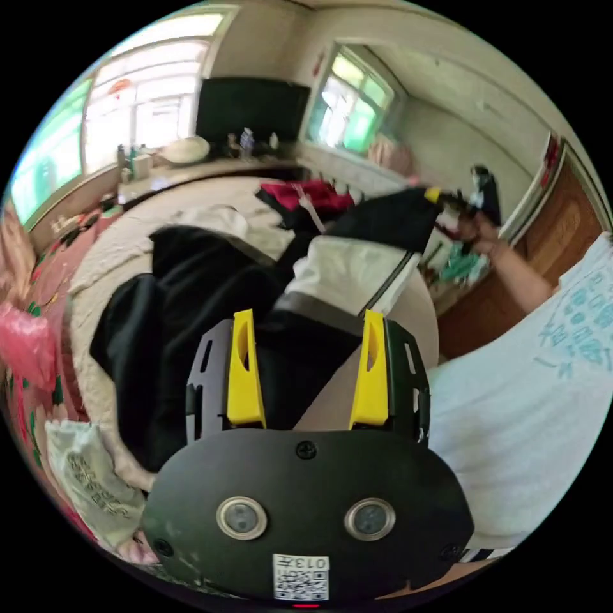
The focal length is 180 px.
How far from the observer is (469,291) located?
897 mm

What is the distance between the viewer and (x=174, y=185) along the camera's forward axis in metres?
0.598

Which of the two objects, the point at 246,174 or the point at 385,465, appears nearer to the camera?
the point at 385,465

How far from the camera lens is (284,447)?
46 mm

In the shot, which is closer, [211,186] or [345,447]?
[345,447]

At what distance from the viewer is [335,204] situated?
23.95 inches

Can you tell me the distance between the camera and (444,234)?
847mm

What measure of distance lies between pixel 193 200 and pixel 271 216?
13.99 inches

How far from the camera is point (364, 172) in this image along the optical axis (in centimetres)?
98.7

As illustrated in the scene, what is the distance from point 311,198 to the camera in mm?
594

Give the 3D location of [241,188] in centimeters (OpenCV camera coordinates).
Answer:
(-31.7, -56.5, 68.2)

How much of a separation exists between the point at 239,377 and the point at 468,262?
4.061 feet

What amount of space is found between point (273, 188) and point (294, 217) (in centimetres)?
18.9

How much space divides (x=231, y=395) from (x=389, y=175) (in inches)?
53.84

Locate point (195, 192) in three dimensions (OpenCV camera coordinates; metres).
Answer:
(-0.505, -0.524, 0.596)

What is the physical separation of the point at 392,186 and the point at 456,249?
577mm

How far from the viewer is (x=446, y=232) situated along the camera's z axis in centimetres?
83.8

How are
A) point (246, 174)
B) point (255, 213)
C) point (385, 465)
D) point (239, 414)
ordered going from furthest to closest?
1. point (246, 174)
2. point (255, 213)
3. point (239, 414)
4. point (385, 465)

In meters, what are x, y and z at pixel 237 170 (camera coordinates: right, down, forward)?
(-0.413, -0.809, 0.795)

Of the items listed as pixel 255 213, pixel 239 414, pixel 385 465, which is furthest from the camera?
pixel 255 213

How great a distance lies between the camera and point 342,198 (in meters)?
0.634

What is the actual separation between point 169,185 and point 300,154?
1.064 metres

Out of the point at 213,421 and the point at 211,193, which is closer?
the point at 213,421
